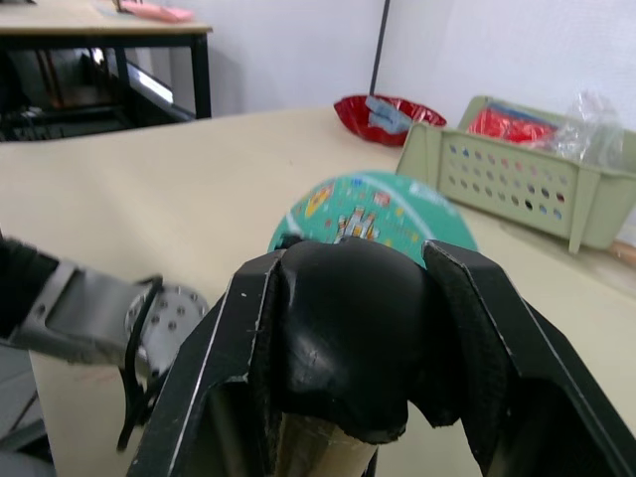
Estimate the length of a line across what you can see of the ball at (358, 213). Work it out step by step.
Physical size ≈ 13.0 cm
Edges: (292, 207), (466, 225)
Size in pixels = √((466 − 292)² + (225 − 207)²) = 175 px
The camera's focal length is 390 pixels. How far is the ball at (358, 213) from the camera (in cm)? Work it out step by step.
Depth = focal length × physical size / size in pixels = 390 × 13.0 / 175 = 29.0 cm
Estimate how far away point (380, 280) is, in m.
0.076
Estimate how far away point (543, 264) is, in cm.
48.6
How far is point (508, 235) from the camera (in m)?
0.535
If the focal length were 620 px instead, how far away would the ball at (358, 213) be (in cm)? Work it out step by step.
Depth = focal length × physical size / size in pixels = 620 × 13.0 / 175 = 46.1 cm
